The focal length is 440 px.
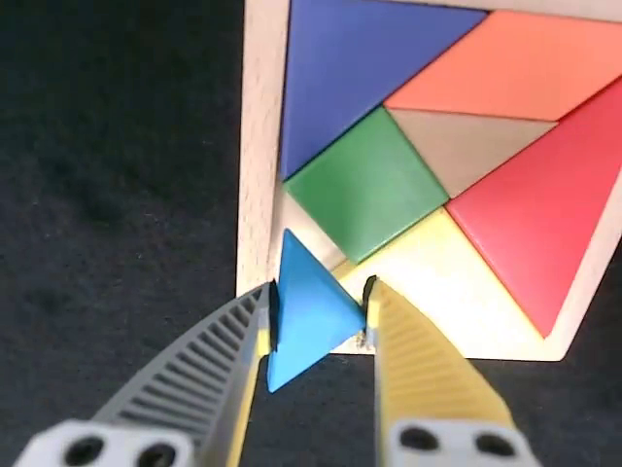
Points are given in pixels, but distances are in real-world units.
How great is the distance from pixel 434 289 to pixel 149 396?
3.87 inches

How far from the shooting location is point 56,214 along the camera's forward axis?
13.6 cm

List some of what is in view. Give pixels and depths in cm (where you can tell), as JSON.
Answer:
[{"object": "dark blue triangle", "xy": [360, 58], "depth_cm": 11.3}, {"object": "large red triangle", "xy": [535, 215], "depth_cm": 13.8}, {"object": "small blue triangle", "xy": [306, 315]}, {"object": "green square", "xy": [364, 190], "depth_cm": 12.9}, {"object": "tan triangle", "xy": [466, 146], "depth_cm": 12.6}]

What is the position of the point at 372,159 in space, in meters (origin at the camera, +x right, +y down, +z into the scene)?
(0.020, -0.019, 0.125)

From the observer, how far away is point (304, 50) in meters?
0.11

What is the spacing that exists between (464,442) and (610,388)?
150 millimetres

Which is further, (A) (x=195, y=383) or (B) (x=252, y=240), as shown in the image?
(B) (x=252, y=240)

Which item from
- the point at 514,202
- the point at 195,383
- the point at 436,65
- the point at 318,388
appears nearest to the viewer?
the point at 195,383

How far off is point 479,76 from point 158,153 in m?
0.09

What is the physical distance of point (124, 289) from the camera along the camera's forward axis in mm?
150

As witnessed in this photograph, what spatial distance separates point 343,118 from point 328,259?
0.05 meters

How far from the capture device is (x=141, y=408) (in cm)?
8.2

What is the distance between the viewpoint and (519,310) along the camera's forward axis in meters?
0.15

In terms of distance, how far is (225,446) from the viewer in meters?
0.08

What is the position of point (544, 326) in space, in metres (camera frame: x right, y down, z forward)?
(0.087, 0.035, 0.158)

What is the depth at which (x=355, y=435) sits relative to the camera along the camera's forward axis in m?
0.19

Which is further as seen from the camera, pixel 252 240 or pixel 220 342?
pixel 252 240

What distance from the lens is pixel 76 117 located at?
12.2 centimetres
